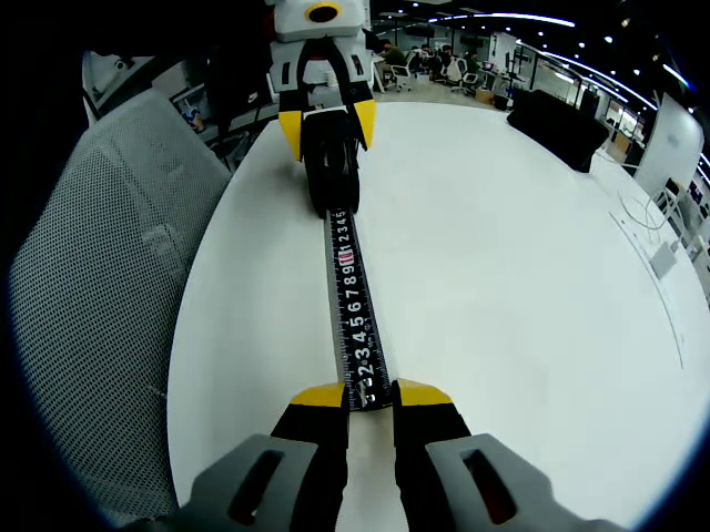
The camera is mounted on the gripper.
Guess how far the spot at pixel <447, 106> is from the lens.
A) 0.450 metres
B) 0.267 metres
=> A)
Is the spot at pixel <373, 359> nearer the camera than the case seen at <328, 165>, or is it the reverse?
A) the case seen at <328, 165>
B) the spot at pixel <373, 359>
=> B)
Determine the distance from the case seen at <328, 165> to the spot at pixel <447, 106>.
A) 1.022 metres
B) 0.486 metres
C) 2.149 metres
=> B)
